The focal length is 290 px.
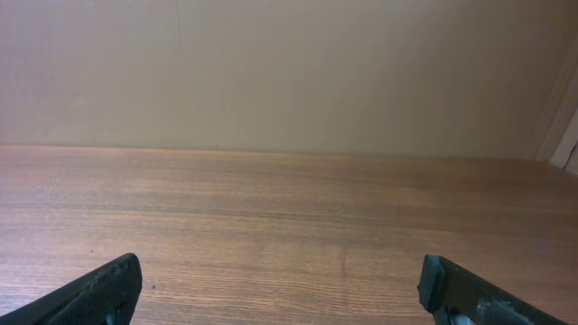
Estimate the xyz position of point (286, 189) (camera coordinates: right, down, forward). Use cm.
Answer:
(0.1, 4.6, 49.7)

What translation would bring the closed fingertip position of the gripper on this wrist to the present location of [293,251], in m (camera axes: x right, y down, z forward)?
(0.010, 0.077, 0.270)

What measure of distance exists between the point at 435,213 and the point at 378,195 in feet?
0.288

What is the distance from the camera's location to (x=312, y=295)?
0.305 metres

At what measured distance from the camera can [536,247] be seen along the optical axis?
1.230ft

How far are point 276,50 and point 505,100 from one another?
1.507 ft

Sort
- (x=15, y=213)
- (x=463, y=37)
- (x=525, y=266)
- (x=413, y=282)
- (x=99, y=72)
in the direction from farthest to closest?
(x=99, y=72) → (x=463, y=37) → (x=15, y=213) → (x=525, y=266) → (x=413, y=282)

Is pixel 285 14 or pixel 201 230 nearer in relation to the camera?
pixel 201 230

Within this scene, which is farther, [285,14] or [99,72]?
[99,72]

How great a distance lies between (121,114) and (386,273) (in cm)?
59.1

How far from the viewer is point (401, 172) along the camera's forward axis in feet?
1.831

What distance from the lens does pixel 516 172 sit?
1.853 ft

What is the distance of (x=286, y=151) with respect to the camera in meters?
0.640

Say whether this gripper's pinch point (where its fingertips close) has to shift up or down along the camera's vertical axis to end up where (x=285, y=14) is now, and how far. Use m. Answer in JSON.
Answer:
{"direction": "up", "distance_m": 0.299}

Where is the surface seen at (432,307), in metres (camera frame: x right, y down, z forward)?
(0.045, 0.045, 0.089)

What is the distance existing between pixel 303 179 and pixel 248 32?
0.290m

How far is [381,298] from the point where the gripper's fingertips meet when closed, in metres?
0.254

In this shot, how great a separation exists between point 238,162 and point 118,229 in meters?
0.248

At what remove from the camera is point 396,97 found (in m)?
0.580

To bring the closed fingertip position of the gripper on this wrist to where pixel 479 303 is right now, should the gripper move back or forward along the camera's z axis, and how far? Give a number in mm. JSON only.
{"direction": "back", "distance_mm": 26}

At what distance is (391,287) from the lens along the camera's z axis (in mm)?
316

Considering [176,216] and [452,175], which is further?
[452,175]

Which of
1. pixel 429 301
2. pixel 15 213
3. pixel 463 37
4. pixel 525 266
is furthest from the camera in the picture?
pixel 463 37

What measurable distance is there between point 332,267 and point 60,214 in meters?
0.397

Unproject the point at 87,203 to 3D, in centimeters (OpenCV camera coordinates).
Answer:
(-30.8, 6.5, 45.0)

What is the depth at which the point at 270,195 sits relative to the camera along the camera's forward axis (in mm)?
479

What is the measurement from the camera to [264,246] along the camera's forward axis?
37.0 cm
